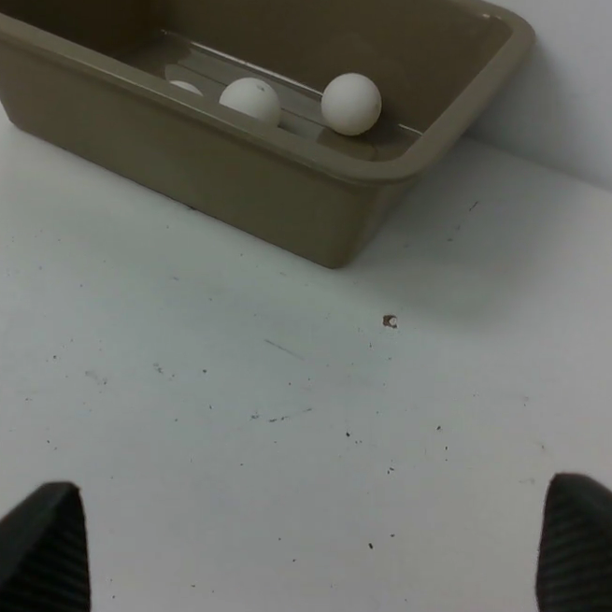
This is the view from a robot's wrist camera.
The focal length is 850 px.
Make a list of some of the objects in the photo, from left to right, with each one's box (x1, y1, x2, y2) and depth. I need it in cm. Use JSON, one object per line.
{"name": "white ball", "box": [220, 78, 281, 126], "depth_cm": 53.1}
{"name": "white ball", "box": [321, 73, 382, 136], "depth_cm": 55.3}

